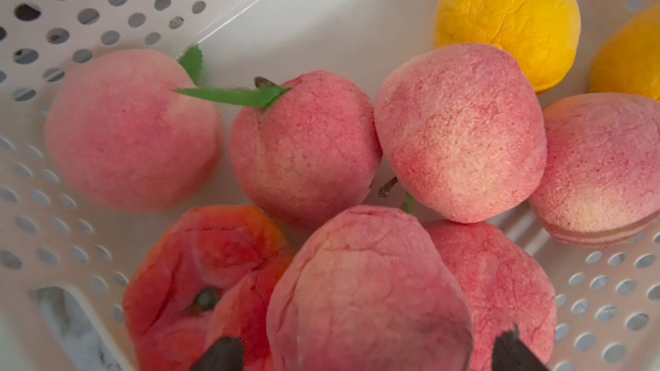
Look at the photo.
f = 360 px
How much approach distance remains between the fingertips and the basket at column 5, row 215? No need to be exact.
=> 5 centimeters.
Sideways distance, fingertips to the basket at column 5, row 215? No need to be exact.
=> My estimate is 15 centimeters to the left.
